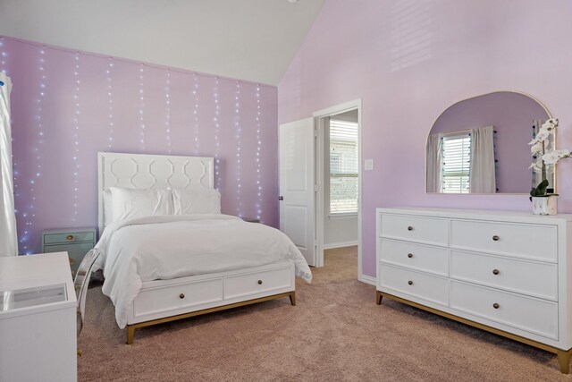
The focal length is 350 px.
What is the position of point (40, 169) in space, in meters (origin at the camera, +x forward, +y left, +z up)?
(3.79, 2.67, 0.23)

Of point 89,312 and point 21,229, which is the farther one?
point 21,229

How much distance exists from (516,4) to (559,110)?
860 mm

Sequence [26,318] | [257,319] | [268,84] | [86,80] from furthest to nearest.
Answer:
1. [268,84]
2. [86,80]
3. [257,319]
4. [26,318]

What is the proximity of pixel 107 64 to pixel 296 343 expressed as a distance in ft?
12.5

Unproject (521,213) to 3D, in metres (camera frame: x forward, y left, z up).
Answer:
(2.37, -1.60, -0.15)

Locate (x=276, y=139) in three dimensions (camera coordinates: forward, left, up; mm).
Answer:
(5445, 147, 810)

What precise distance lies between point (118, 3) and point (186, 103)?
1364 mm

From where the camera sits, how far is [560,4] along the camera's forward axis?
91.9 inches

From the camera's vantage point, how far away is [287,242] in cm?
310

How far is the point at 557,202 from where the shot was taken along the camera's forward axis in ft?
7.76

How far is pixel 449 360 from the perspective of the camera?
211cm

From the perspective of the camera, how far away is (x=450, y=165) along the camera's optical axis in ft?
9.94

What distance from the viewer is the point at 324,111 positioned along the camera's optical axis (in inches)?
173

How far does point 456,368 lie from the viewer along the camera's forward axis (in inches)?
79.8

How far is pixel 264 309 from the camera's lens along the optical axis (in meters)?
3.03

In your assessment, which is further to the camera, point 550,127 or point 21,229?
point 21,229

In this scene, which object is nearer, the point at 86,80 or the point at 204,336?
the point at 204,336

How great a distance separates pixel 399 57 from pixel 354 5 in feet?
3.34

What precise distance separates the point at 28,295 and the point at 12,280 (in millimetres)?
241

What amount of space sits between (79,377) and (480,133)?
10.6 ft

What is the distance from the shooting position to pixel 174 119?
4.59 m

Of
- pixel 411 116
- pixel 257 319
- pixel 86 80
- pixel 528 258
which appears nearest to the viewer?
pixel 528 258
